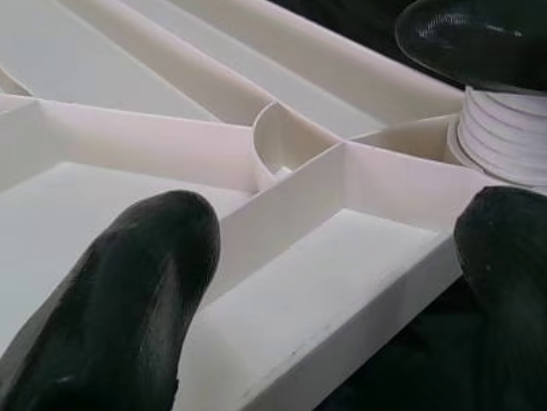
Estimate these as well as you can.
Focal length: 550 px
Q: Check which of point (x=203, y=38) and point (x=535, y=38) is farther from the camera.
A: Point (x=203, y=38).
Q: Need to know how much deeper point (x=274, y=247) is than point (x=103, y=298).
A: Approx. 10.7 cm.
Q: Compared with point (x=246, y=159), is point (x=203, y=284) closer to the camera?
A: Yes.
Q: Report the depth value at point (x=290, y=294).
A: Approx. 16.2 cm.
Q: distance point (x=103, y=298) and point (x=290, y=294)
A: Approx. 9.9 cm.
